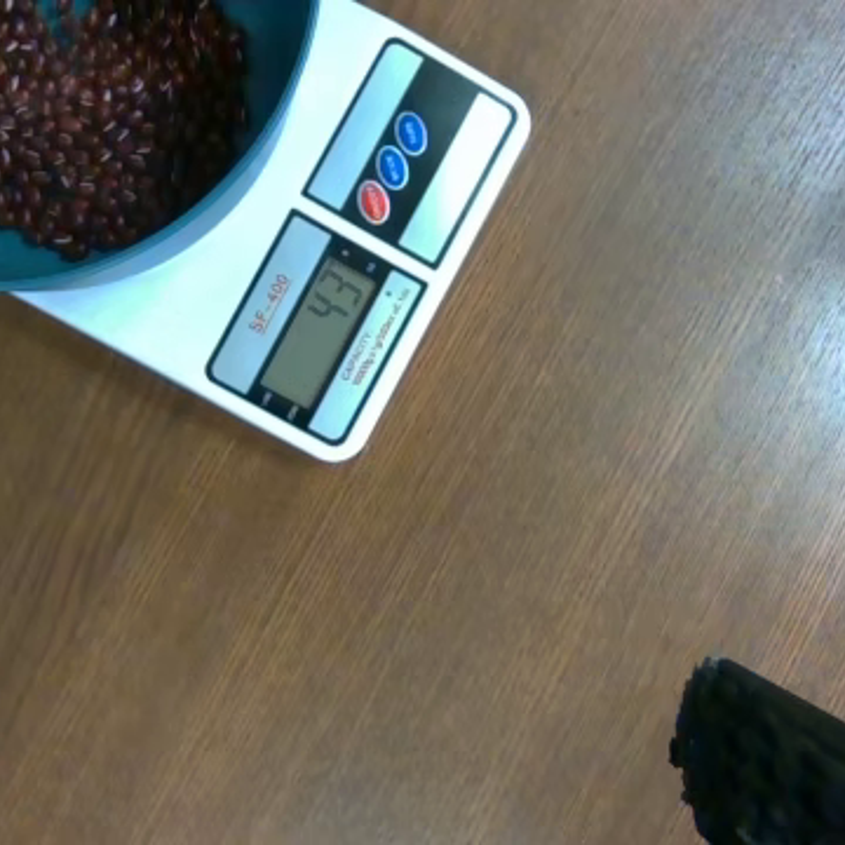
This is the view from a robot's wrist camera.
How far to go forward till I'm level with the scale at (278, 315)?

0.191 m or so.

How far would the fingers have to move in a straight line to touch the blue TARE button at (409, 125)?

Around 0.231 m to the blue TARE button at (409, 125).

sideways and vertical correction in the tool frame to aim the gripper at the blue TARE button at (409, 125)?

To line the gripper up with the blue TARE button at (409, 125) in its own frame, it should move 0.025 m right and 0.048 m up.

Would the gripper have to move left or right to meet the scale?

Looks like left.

